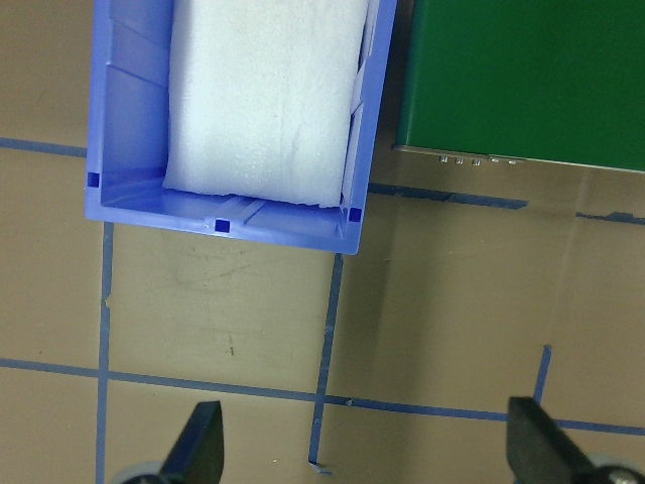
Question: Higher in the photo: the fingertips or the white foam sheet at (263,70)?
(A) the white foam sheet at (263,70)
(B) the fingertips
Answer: (A) the white foam sheet at (263,70)

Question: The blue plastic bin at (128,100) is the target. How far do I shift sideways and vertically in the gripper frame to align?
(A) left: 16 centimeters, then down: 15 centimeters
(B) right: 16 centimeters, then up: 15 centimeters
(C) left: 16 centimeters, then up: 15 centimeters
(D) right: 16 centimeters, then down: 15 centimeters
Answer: (C) left: 16 centimeters, then up: 15 centimeters

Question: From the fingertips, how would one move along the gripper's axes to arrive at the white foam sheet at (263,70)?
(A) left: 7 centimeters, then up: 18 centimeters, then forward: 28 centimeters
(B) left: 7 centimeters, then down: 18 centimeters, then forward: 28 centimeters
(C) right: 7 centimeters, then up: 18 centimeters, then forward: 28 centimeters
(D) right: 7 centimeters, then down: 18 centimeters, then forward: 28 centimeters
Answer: (A) left: 7 centimeters, then up: 18 centimeters, then forward: 28 centimeters

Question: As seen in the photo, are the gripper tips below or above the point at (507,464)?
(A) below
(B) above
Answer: (B) above

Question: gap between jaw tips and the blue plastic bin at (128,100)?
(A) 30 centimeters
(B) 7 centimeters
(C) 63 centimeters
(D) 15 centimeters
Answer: (A) 30 centimeters

